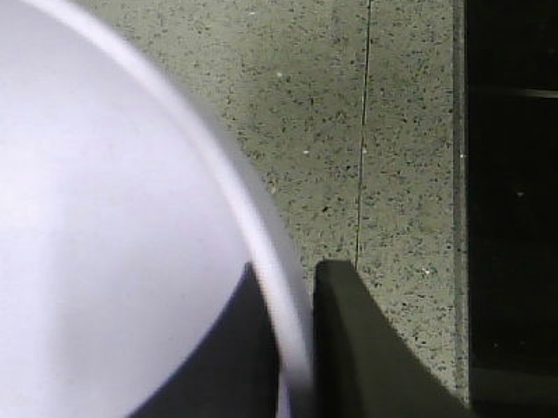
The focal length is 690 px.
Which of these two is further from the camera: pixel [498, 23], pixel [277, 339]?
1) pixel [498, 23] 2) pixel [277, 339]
1)
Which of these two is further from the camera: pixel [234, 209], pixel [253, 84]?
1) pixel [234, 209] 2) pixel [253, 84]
2)
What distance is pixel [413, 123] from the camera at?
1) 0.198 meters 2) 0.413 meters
2)
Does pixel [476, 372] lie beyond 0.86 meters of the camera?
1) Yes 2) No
2)
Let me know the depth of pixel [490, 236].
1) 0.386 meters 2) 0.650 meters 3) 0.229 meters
1)
